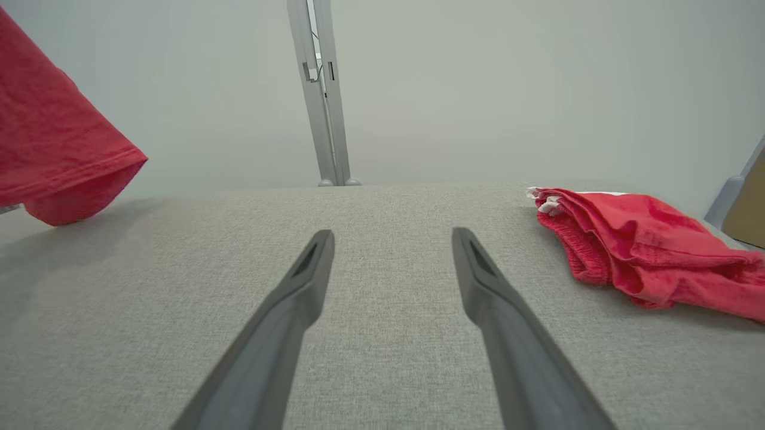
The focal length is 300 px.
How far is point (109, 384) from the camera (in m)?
0.19
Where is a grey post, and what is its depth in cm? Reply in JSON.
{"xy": [319, 89], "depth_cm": 63.2}
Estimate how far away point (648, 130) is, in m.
0.64
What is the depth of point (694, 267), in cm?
20.3
